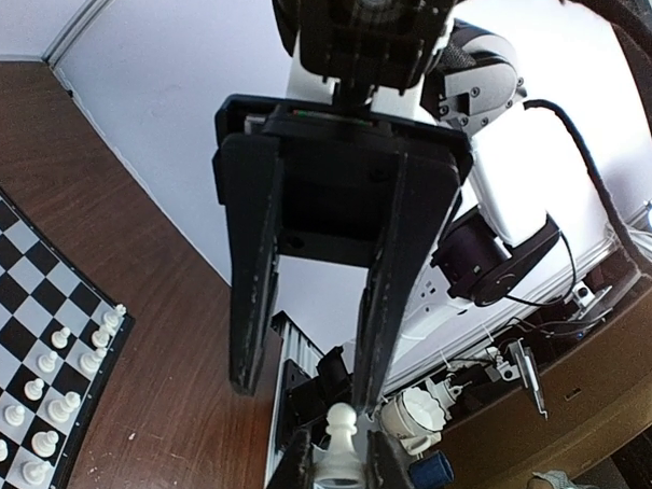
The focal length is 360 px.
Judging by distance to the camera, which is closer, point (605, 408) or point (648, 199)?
point (648, 199)

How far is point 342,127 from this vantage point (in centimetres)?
12.5

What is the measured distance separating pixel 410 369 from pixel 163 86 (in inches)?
30.71

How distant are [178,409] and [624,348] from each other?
9.707 ft

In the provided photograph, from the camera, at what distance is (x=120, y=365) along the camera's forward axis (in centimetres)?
32.8

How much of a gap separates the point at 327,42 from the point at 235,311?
0.08 metres

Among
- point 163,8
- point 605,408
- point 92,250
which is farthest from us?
point 605,408

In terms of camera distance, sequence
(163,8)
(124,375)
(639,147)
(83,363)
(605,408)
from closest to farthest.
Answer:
(83,363), (124,375), (163,8), (639,147), (605,408)

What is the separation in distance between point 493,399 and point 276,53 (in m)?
2.90

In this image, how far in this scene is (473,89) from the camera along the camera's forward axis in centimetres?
18.5

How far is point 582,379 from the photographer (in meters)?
2.12

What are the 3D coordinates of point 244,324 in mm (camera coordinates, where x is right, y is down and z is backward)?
(-23, 22, -98)

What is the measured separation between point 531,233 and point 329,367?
331mm

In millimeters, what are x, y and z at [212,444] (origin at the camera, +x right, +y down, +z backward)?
(-134, 232, -366)

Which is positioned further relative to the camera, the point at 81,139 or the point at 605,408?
the point at 605,408

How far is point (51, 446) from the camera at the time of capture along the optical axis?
0.19m

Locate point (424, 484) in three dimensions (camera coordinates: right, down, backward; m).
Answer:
(0.224, 0.551, -0.689)

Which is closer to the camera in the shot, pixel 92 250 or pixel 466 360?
pixel 92 250

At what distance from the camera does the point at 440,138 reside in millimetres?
131

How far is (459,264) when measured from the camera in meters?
0.38

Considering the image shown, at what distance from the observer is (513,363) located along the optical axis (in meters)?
0.80

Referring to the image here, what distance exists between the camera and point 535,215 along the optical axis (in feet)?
1.03

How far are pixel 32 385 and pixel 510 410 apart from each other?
2.98 meters
